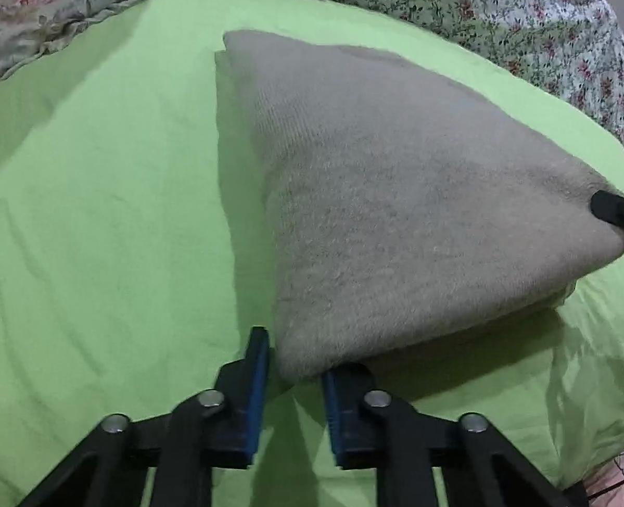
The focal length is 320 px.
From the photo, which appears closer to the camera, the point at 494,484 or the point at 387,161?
the point at 494,484

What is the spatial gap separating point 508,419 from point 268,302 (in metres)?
0.149

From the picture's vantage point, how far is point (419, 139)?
6.09 inches

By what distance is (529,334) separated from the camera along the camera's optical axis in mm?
174

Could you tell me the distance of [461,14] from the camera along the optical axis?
458 millimetres

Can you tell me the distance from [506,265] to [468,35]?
641mm

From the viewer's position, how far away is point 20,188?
0.143 metres

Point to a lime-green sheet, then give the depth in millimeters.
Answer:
[55, 216], 141 millimeters

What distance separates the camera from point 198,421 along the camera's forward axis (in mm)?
67

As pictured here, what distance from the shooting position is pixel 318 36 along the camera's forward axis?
1.185ft

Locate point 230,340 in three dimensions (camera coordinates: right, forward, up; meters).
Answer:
(-0.035, 0.134, -0.038)

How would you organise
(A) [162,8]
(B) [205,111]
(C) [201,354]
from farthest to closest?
(A) [162,8] > (B) [205,111] > (C) [201,354]

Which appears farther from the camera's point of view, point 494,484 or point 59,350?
point 59,350

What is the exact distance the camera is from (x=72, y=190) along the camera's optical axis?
0.154 meters

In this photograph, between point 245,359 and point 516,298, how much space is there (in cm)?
11.0

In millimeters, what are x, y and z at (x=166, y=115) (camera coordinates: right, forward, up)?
(-111, 216, 108)

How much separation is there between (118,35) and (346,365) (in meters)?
0.452

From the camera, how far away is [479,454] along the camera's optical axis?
0.188 feet
